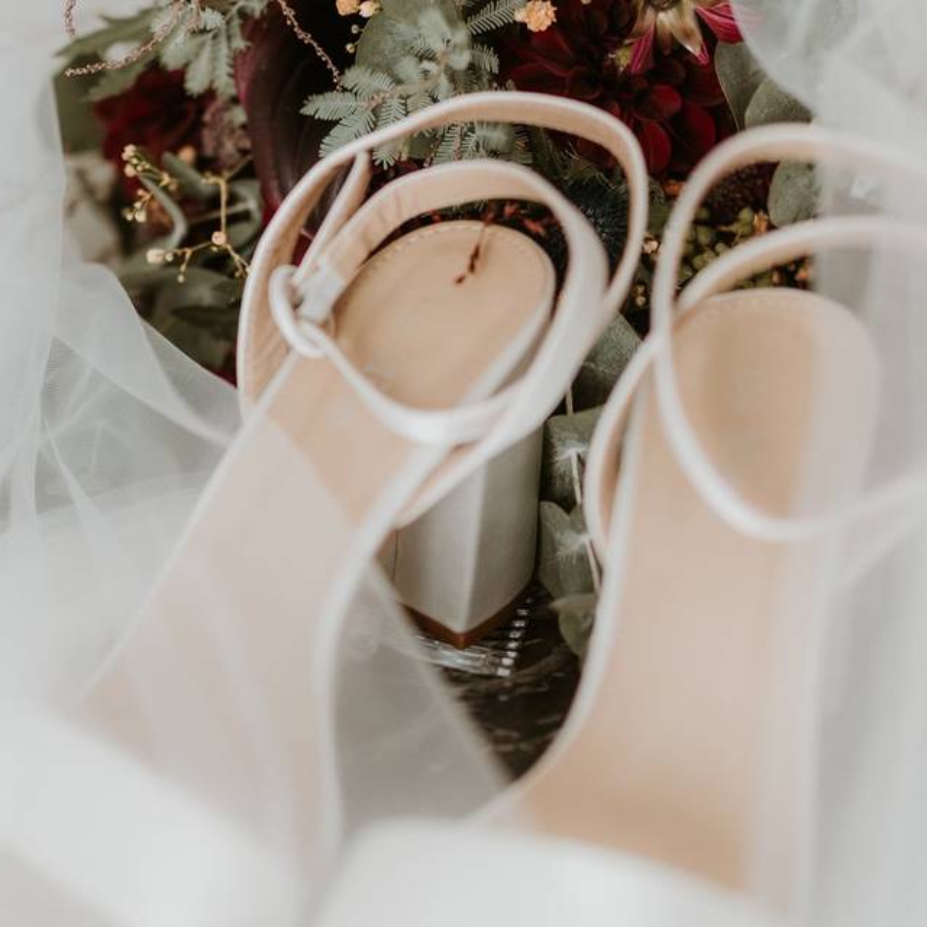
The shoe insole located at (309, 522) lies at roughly 14.6 inches from the camera.
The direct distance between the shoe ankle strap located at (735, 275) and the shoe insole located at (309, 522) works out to 4.6 inches.
